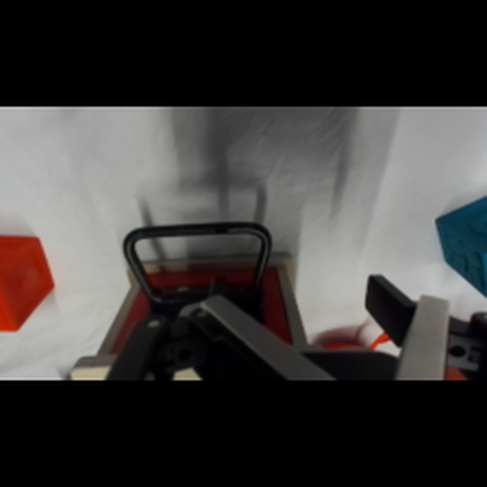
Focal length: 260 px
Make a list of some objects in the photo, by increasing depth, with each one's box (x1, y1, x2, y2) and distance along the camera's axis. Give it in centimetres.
- black metal handle: [124, 222, 272, 304], 18.1 cm
- red wooden box: [100, 259, 307, 357], 19.5 cm
- teal cube: [437, 198, 487, 296], 21.8 cm
- orange cube: [0, 237, 54, 333], 22.1 cm
- red and white object: [313, 322, 400, 354], 31.3 cm

